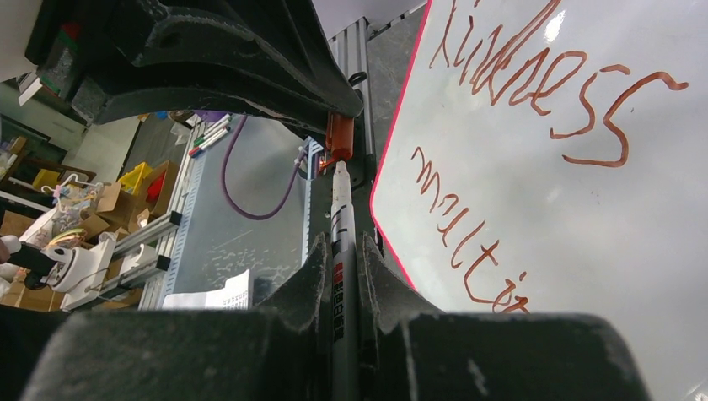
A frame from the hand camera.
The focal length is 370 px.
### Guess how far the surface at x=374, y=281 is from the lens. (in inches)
3.6 in

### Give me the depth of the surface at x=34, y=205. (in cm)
336.6 cm

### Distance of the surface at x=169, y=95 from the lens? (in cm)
14.0 cm

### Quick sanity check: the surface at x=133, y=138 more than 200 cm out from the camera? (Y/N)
Y

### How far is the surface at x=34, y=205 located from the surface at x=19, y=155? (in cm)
116.5 cm

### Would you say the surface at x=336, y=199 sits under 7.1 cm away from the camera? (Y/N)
N

